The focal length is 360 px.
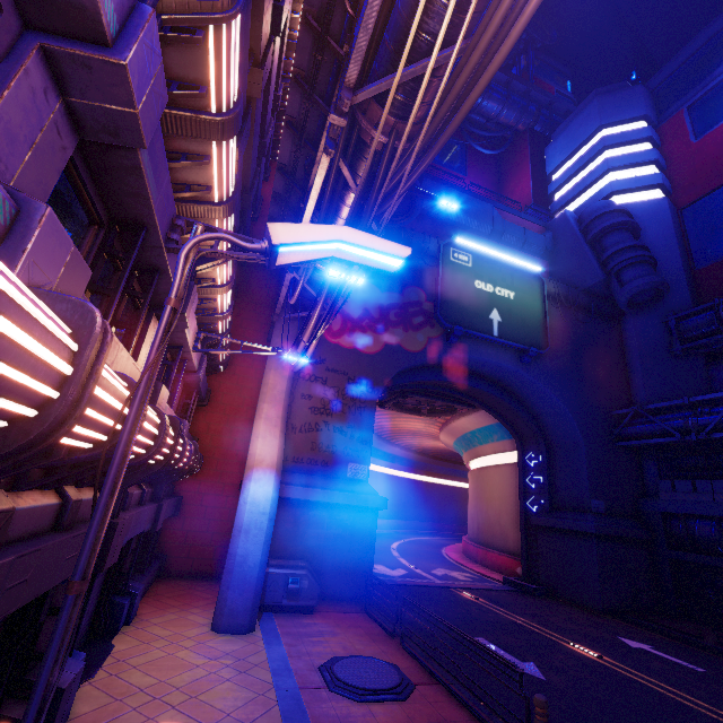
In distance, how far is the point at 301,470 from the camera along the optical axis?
50.5 ft

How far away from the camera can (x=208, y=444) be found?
16328mm

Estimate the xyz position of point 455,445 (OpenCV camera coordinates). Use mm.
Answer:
(9973, 8898, 38219)

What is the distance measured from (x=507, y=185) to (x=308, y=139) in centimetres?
3564

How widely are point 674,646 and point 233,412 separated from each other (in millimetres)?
20505

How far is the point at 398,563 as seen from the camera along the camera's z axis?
25.5m

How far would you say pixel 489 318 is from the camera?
2075cm

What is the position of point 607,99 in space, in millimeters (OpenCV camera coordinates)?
(21899, -23308, 32219)

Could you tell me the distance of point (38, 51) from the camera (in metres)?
2.78

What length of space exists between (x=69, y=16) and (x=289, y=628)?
1314 cm

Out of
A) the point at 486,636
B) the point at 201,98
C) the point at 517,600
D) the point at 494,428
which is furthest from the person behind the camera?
the point at 494,428

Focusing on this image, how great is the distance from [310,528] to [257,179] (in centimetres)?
1448

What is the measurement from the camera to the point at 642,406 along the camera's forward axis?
21.0 m

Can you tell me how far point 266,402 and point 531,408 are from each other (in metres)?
17.7

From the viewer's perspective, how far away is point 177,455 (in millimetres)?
8031

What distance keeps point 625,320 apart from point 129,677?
30874mm

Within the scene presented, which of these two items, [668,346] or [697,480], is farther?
[668,346]

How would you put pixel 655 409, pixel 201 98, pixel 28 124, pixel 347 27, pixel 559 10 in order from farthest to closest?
pixel 559 10 → pixel 655 409 → pixel 347 27 → pixel 201 98 → pixel 28 124

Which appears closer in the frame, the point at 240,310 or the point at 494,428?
the point at 240,310

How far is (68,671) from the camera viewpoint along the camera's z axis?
5668mm

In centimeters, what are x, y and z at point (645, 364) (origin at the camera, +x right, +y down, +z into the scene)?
(1858, 18, 2364)

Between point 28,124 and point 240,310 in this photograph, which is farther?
point 240,310
